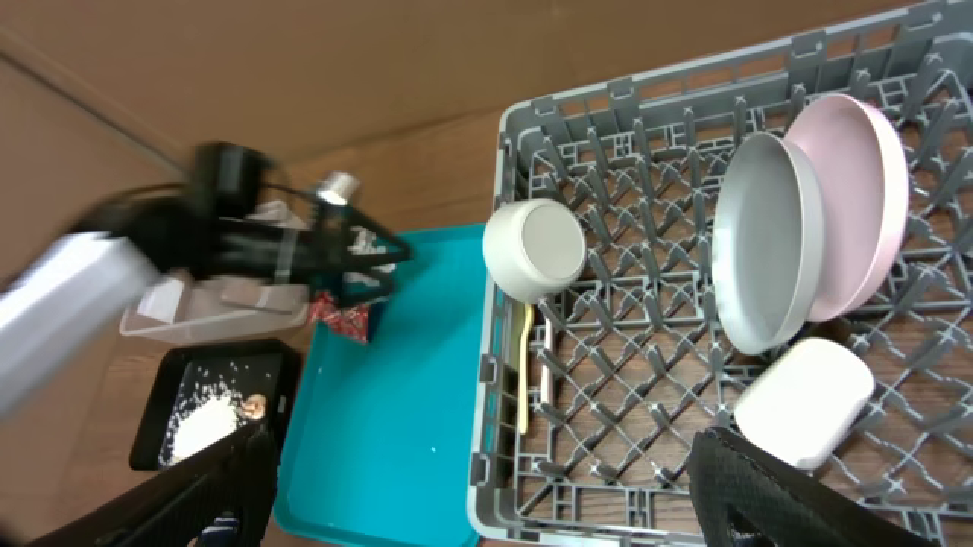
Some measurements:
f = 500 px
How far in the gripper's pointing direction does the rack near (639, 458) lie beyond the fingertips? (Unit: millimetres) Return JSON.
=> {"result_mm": 293}
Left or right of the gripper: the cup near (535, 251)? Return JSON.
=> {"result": "right"}
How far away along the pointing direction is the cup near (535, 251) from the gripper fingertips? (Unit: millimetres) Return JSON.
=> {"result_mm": 399}
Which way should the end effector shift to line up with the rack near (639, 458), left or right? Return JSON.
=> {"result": "right"}
